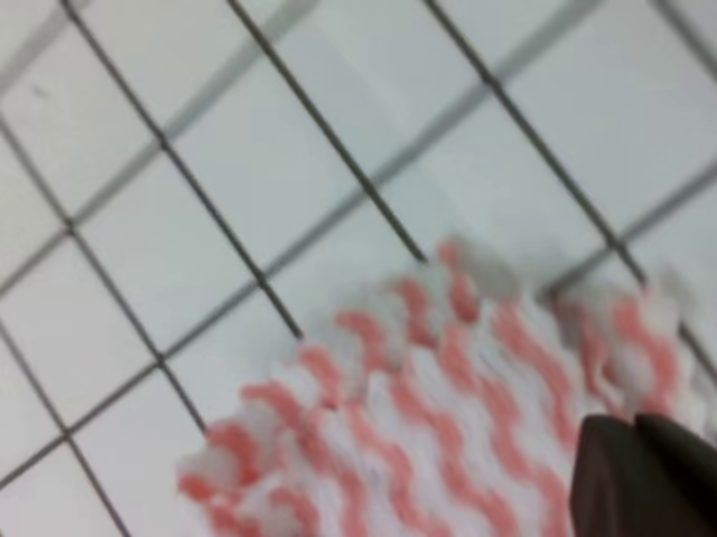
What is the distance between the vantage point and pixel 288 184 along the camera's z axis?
6.84 inches

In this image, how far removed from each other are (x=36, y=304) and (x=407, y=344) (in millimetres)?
109

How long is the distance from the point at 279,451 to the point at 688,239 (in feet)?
0.351

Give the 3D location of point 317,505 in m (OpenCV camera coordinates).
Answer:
(-0.007, 0.054, 0.171)

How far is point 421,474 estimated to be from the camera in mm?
162

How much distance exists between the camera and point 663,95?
149mm

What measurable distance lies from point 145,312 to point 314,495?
0.067m

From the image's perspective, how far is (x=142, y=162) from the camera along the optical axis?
0.185 m

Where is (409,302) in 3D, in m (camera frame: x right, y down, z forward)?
(0.015, 0.003, 0.165)

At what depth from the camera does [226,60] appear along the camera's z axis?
0.576 feet

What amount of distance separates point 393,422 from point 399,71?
8.4 centimetres

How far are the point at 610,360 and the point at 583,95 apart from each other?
2.35 inches

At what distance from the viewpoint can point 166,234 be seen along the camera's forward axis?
18.4 cm

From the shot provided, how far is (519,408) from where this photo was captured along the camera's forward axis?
159 millimetres

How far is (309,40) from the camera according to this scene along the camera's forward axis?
169 millimetres

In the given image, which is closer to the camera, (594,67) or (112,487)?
(594,67)

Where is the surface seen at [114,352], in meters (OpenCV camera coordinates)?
(-0.065, 0.018, 0.191)

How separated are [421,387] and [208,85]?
3.72 inches

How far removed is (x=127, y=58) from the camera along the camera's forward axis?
7.23 inches
